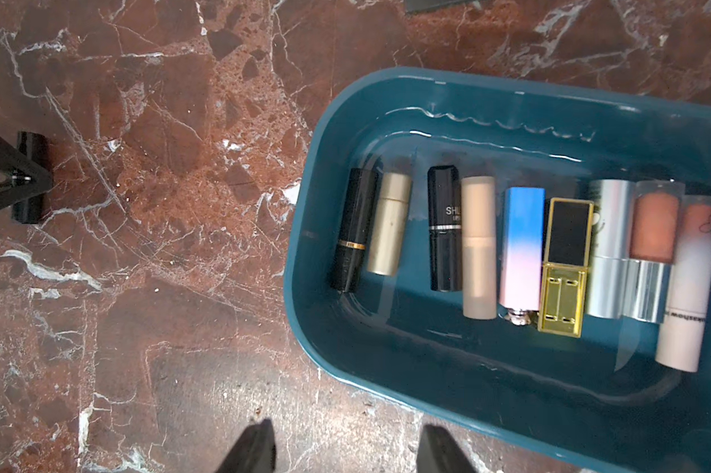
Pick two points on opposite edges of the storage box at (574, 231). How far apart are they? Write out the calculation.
Real size ≈ 16.5 cm
Edges: (529, 449), (603, 92)
Apparent size = √((603 - 529)² + (449 - 92)²) = 365 px
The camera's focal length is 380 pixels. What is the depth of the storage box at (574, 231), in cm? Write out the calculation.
Depth = focal length × real size / apparent size = 380 × 16.5 / 365 = 17.2 cm
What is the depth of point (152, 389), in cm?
31.4
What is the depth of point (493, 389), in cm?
22.9
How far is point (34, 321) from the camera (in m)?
0.346
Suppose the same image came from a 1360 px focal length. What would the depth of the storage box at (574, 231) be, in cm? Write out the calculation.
Depth = focal length × real size / apparent size = 1360 × 16.5 / 365 = 61.5 cm
